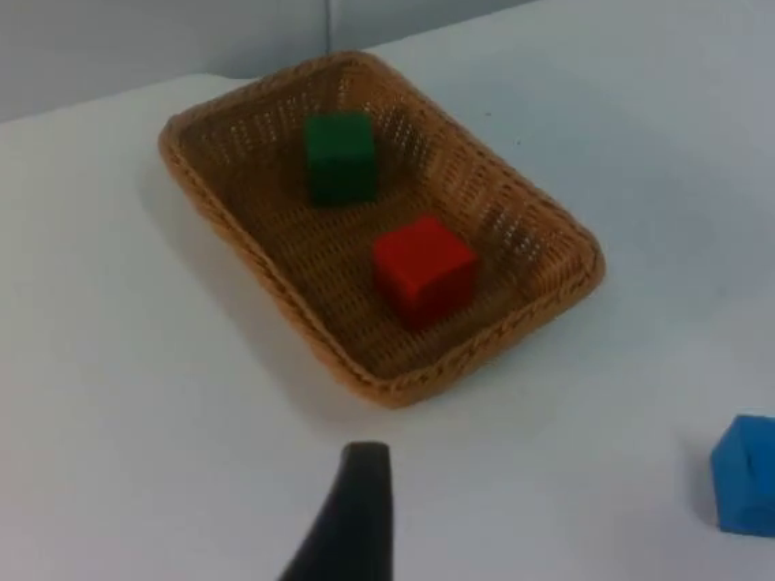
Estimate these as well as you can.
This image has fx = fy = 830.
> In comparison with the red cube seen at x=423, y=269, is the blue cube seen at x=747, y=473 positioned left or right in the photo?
right
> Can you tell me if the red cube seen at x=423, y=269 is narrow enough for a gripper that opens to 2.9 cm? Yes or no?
no
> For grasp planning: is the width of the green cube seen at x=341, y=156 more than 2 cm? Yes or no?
yes
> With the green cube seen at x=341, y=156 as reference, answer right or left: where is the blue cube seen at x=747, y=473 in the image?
right
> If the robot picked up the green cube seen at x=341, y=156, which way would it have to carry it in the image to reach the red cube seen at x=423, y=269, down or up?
down
